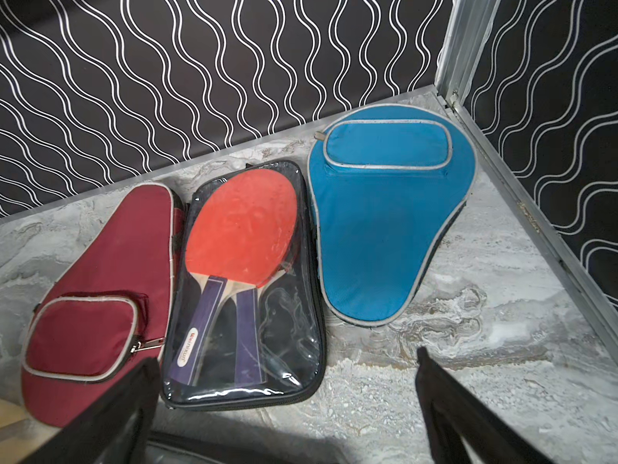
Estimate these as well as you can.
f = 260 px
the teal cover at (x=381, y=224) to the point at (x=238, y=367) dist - 20 centimeters
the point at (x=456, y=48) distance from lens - 38 centimeters
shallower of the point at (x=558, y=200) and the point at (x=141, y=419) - The point at (x=141, y=419)
